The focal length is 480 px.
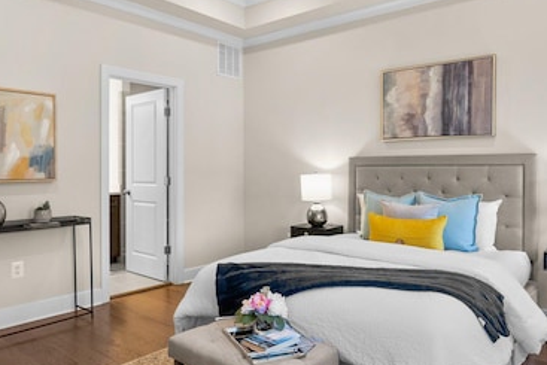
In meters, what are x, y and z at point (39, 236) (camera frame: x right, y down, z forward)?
(-1.87, 0.43, 3.70)

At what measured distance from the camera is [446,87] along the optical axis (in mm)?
4062

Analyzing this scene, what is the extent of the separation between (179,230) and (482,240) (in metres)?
2.79

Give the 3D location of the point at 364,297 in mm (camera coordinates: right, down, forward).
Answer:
(422, 538, 2273)

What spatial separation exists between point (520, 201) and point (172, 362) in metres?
2.77

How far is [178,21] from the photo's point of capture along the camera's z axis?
15.2ft

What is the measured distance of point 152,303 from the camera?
423cm

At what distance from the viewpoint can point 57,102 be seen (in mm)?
3743

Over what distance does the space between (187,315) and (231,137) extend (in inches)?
113

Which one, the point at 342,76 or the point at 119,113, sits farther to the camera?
the point at 119,113

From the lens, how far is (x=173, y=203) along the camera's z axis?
4.83 metres

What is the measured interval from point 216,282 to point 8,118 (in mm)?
2071

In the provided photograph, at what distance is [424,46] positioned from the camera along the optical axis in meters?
4.19

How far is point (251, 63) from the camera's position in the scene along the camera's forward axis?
17.8 ft

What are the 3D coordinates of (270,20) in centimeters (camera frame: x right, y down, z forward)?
(-4, -161, 471)

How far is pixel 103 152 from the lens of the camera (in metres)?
4.08

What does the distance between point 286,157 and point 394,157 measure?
49.4 inches

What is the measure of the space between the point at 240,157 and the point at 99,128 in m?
1.85

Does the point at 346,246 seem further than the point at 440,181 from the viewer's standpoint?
No

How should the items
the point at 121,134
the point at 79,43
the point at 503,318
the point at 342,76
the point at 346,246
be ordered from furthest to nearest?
the point at 121,134
the point at 342,76
the point at 79,43
the point at 346,246
the point at 503,318

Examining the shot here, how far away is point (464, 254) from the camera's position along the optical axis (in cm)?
309

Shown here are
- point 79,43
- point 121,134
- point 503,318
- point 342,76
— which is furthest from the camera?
point 121,134
